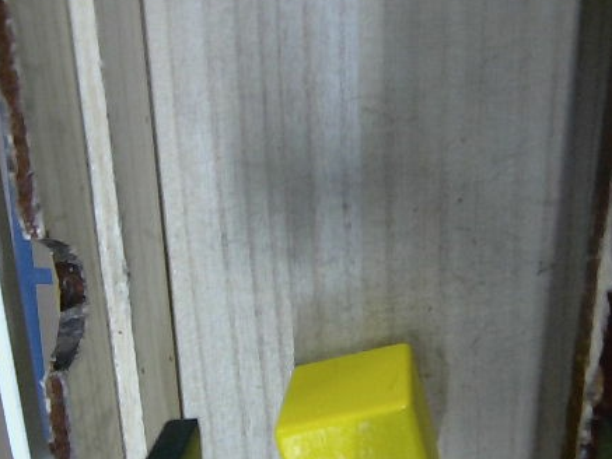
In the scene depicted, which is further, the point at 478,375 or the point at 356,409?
the point at 478,375

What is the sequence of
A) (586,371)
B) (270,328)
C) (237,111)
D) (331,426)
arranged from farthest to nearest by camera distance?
(270,328)
(237,111)
(331,426)
(586,371)

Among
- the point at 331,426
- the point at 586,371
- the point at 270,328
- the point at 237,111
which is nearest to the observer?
the point at 586,371

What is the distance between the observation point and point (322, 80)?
234 millimetres

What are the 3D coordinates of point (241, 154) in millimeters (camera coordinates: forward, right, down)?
(243, -24, -28)

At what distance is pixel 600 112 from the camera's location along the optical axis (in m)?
0.157

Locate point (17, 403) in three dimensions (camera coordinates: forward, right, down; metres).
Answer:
(0.242, -0.105, 0.064)

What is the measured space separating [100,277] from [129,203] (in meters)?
0.027

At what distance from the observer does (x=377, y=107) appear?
0.235 m

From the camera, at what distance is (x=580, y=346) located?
0.549 ft

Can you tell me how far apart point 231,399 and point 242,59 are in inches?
5.34

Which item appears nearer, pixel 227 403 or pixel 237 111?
pixel 237 111

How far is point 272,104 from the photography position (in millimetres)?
237

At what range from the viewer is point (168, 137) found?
24.3 cm

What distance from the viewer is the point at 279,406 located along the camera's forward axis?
0.268 m

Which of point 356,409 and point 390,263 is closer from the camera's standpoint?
point 356,409

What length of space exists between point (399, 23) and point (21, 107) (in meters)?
0.126

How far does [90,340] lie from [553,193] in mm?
171

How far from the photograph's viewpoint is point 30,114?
0.179 metres

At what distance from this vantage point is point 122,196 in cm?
21.8

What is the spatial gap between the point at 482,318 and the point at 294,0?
0.454 ft

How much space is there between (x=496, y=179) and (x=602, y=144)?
82mm

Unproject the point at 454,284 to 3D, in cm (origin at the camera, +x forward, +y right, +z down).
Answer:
(24.9, 5.7, 2.1)
